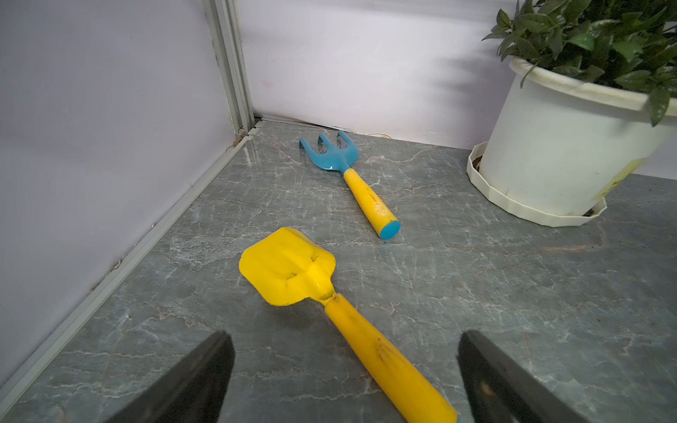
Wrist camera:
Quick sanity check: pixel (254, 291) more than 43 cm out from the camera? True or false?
False
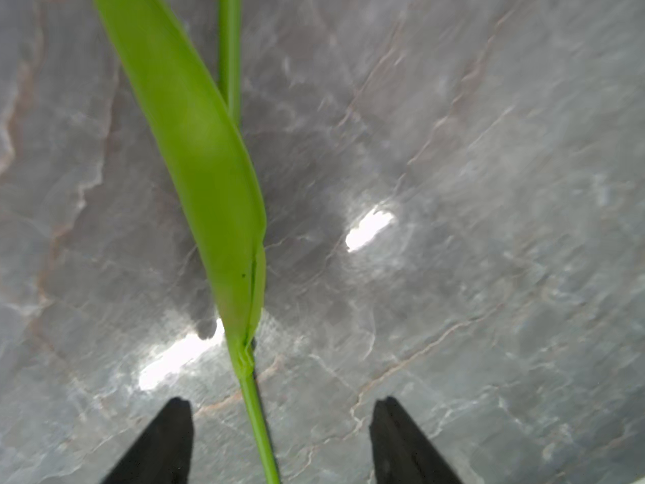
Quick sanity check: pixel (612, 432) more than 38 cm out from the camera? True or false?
False
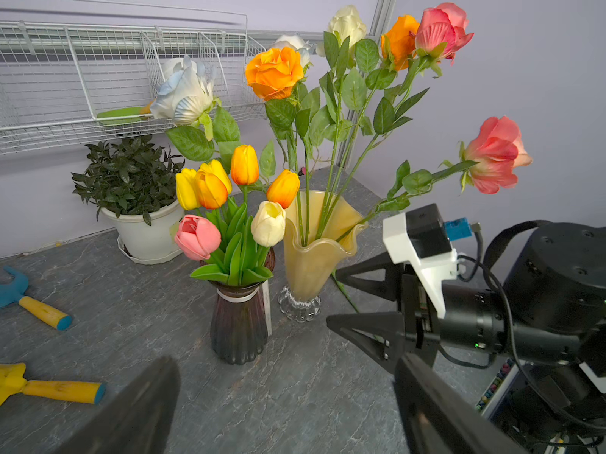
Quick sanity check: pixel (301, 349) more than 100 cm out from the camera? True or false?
False
